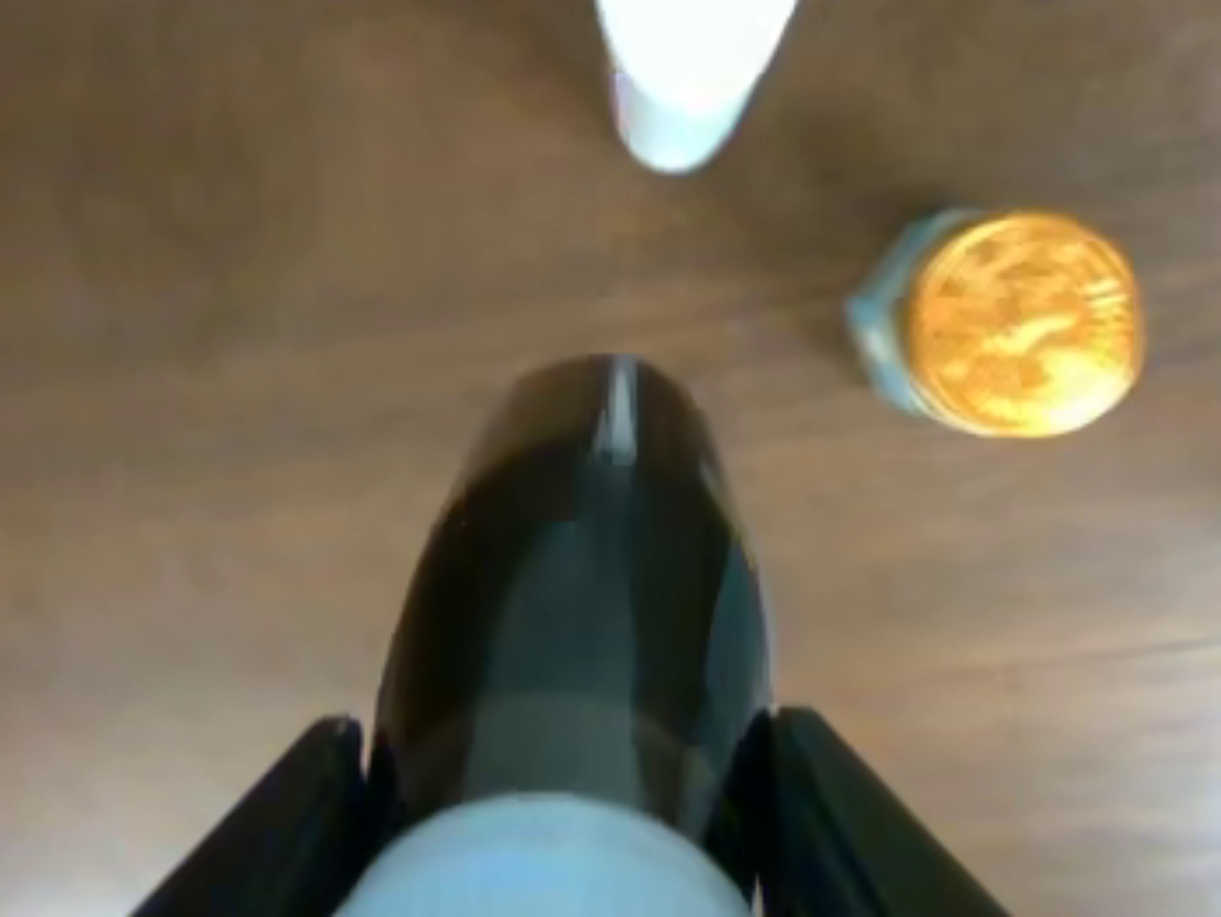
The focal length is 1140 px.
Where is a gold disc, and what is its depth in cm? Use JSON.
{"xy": [1019, 313], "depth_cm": 19.3}
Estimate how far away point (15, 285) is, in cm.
26.0
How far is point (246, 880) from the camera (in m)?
0.066
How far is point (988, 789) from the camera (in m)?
0.250
